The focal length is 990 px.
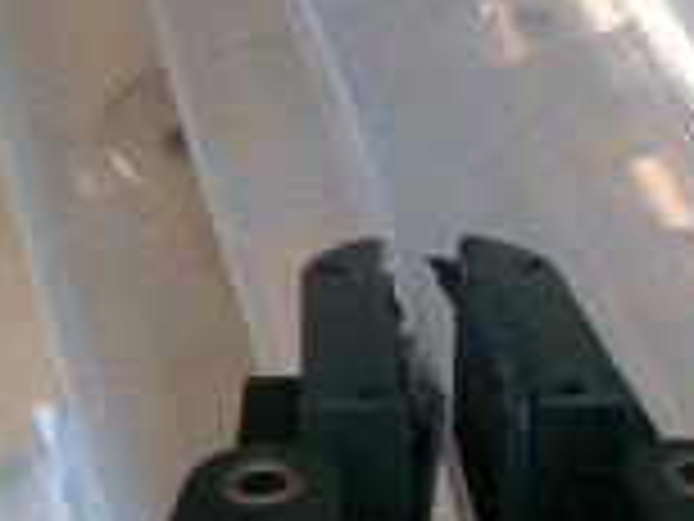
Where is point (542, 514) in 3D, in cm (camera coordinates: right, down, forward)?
(1.5, 2.0, 7.7)

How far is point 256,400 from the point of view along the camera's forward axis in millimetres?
91

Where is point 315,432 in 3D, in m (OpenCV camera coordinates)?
(-0.003, 0.013, 0.077)

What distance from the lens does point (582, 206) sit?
0.238 m

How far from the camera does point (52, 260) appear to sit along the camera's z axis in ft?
0.621

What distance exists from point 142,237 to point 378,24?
10.2 cm

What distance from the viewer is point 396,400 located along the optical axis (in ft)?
0.258

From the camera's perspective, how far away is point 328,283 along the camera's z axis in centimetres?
10.4

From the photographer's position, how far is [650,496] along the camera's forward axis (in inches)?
2.65

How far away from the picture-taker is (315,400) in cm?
7.8

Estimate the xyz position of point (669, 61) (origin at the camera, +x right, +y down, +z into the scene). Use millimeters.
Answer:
(77, -48, 237)

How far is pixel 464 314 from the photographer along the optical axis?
95mm

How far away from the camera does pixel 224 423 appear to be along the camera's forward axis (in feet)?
0.896
